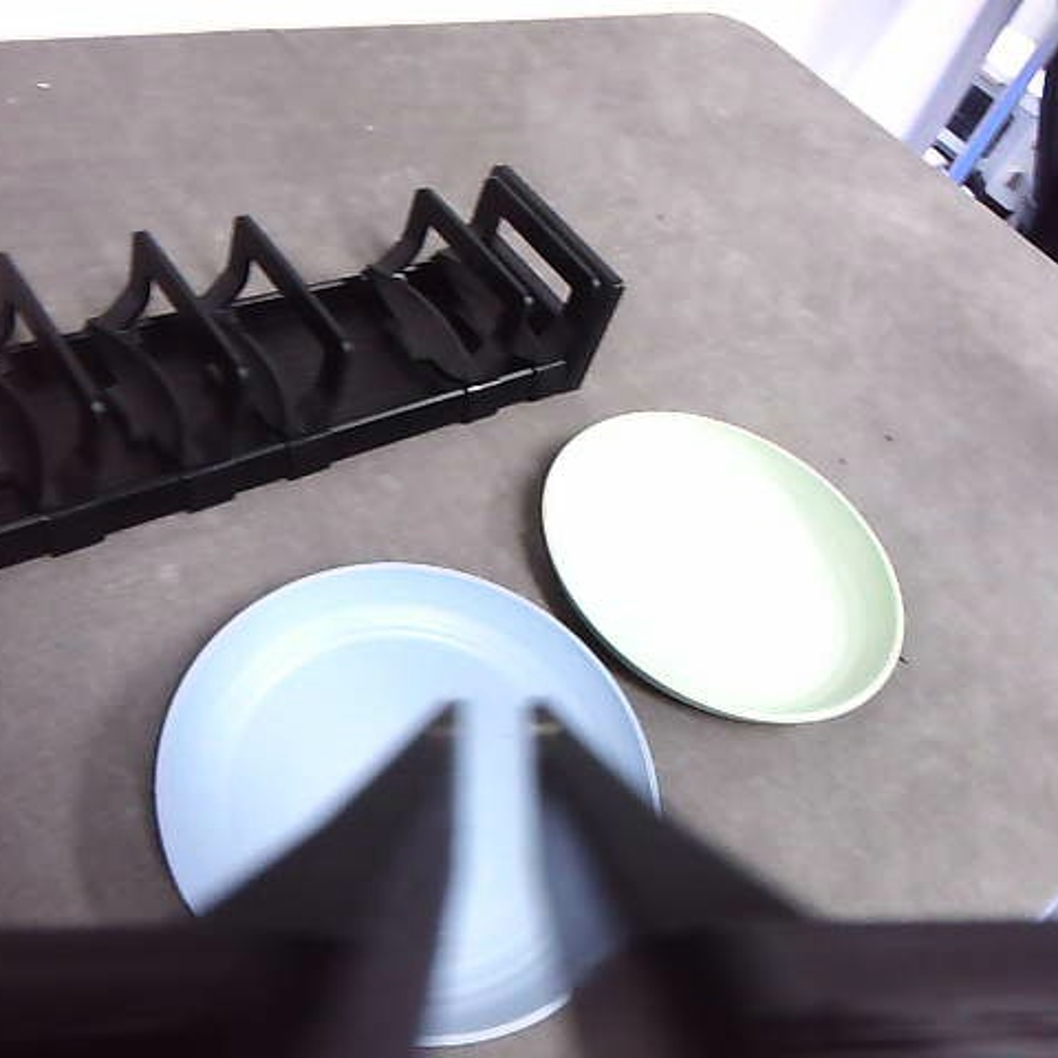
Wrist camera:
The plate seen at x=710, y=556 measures 201 mm across.
